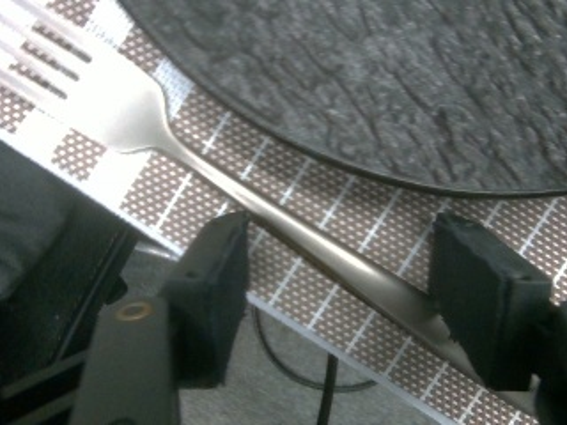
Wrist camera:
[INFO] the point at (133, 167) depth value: 10.8 cm
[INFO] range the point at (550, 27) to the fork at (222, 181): 8.9 cm
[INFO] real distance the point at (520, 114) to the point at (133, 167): 9.8 cm
